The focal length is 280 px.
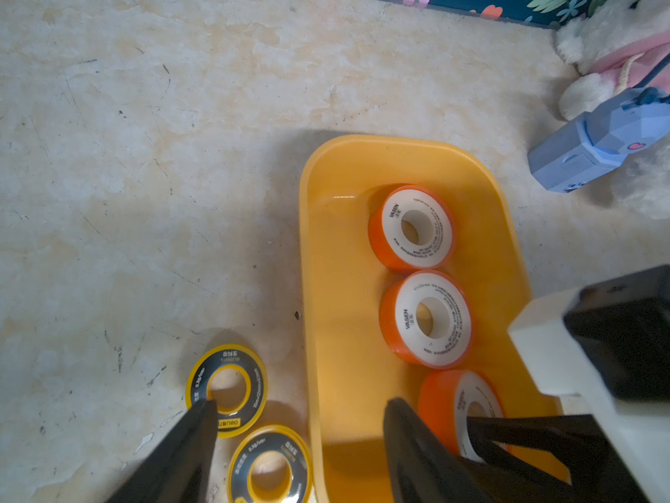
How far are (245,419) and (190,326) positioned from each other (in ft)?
0.241

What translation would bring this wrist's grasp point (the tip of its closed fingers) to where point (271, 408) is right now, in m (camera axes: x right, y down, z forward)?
(-0.038, 0.057, 0.107)

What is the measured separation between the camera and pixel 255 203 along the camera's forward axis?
24.2cm

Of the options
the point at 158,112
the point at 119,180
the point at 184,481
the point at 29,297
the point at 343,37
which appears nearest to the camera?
the point at 184,481

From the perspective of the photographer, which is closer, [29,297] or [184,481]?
[184,481]

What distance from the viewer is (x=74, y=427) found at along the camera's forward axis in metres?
0.164

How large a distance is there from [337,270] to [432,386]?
0.345 ft

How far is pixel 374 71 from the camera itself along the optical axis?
328mm

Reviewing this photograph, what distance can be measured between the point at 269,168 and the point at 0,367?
23.1cm

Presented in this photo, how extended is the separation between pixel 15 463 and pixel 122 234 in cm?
14.7

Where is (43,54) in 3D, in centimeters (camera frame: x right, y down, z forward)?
(-26.0, -16.5, 22.5)

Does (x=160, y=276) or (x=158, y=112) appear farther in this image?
(x=158, y=112)

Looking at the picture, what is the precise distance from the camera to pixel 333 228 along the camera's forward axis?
0.250 metres

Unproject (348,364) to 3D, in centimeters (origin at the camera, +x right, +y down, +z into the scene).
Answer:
(0.9, 8.3, 22.1)

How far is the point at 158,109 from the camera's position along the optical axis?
0.241 meters

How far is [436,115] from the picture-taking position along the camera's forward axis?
334 millimetres

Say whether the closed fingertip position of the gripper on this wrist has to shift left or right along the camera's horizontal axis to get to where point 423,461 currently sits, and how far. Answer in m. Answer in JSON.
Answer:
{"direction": "right", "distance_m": 0.032}

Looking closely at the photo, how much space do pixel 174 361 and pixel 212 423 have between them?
0.472 feet

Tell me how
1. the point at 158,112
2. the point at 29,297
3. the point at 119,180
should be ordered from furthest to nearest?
the point at 158,112
the point at 119,180
the point at 29,297

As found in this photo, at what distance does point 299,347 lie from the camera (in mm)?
219

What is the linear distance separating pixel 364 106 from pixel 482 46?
21.5 centimetres

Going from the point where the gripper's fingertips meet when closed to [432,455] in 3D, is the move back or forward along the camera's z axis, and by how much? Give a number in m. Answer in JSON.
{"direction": "back", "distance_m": 0.024}

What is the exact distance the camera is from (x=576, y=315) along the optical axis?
10.0cm

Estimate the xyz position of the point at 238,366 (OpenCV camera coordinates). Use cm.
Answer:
(-6.7, 7.4, 18.8)

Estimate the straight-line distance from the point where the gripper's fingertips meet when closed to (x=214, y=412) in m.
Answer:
0.031

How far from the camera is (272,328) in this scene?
217 mm
